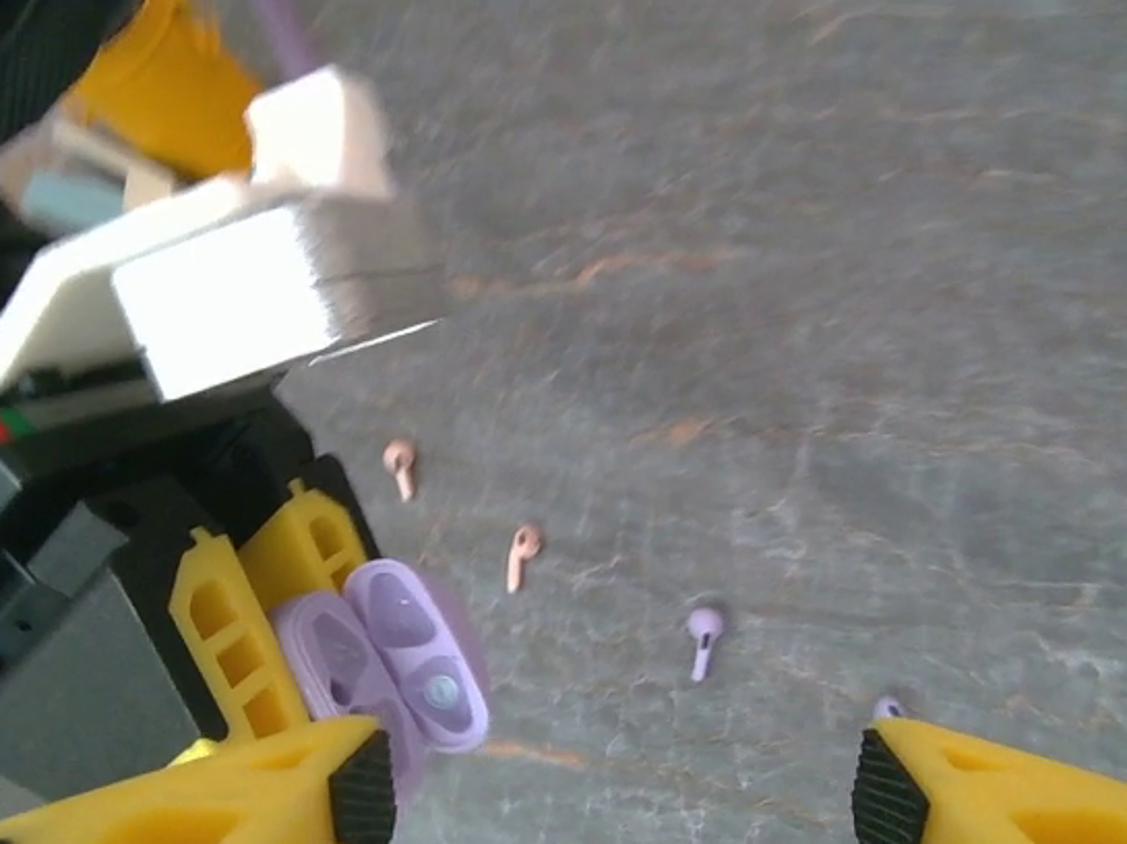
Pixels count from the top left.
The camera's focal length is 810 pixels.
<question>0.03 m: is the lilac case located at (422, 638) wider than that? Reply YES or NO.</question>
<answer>NO</answer>
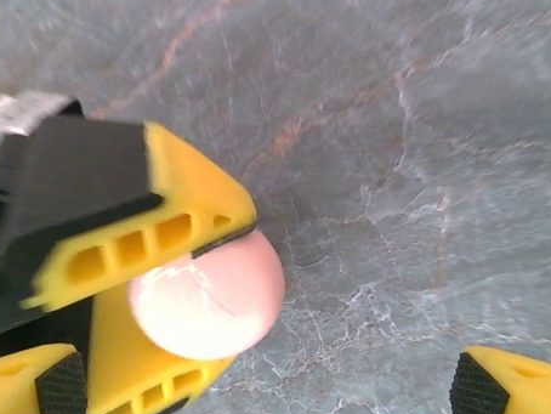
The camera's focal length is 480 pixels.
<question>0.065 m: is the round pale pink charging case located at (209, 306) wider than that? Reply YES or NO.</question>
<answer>NO</answer>
